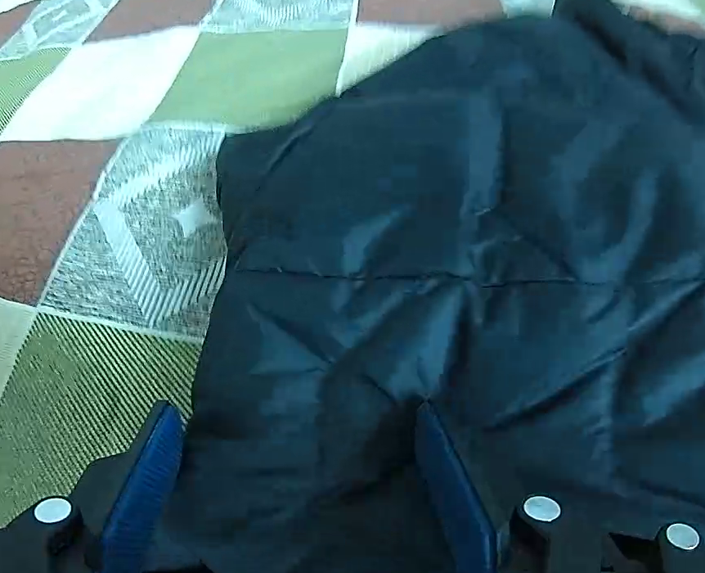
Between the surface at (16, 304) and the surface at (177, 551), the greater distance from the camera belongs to the surface at (16, 304).
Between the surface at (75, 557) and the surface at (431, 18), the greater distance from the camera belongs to the surface at (431, 18).
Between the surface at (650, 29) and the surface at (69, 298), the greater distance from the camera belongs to the surface at (650, 29).
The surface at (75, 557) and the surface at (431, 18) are 11.9 inches apart.
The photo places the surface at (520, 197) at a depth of 6.0 inches.
